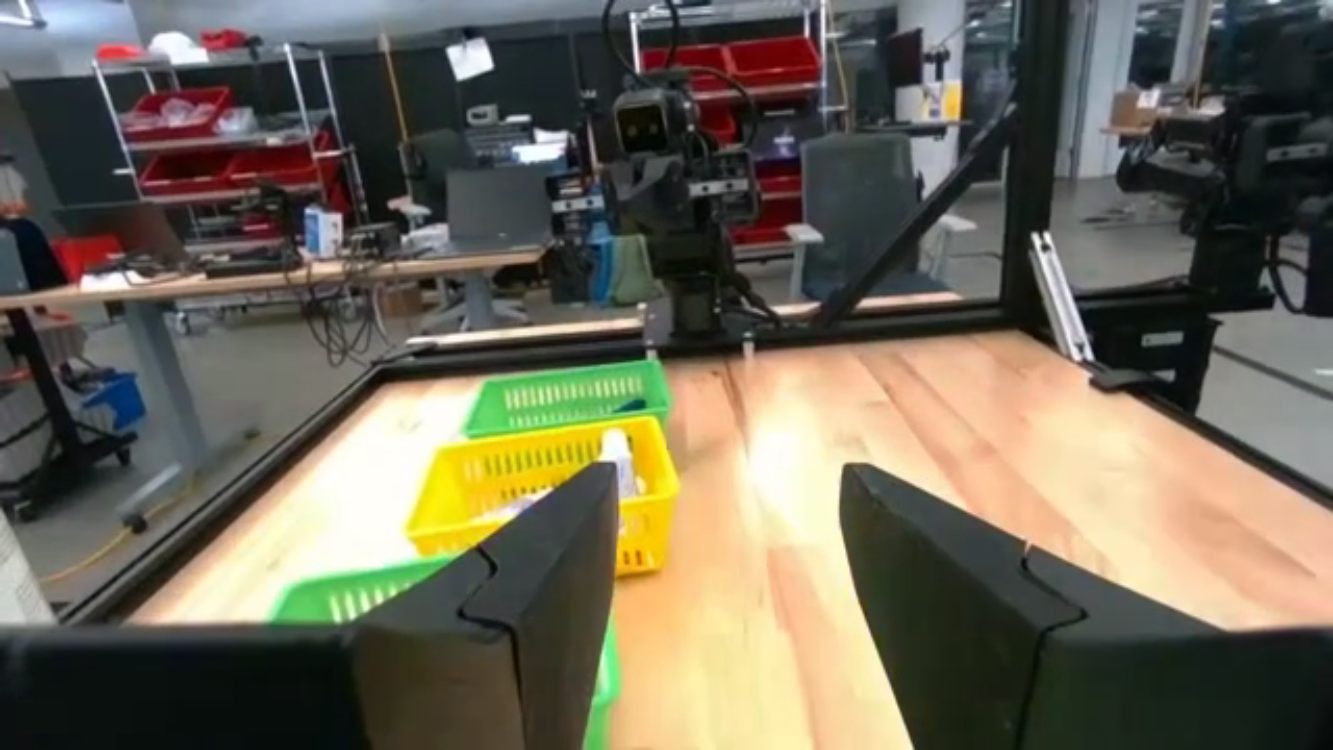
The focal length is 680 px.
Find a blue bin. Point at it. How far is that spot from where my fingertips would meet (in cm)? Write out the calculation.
Where the fingertips would meet: pixel (735, 499), depth ≈ 11.0 cm
Blue bin: pixel (117, 394), depth ≈ 285.6 cm
Ahead = object depth − fingertip depth = 285.6 − 11.0 = 274.6 cm
Right of the fingertips ≈ -238.5 cm
Down from the fingertips ≈ 4.0 cm
Total distance = √(ahead² + right² + down²) = √(274.6² + (-238.5)² + 4.0²) = 363.7 cm
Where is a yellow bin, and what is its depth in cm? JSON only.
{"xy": [492, 469], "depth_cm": 46.1}
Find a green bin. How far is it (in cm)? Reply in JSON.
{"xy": [330, 596], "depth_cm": 32.3}
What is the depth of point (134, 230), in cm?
233.4
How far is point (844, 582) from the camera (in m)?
0.375
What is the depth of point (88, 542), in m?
2.162
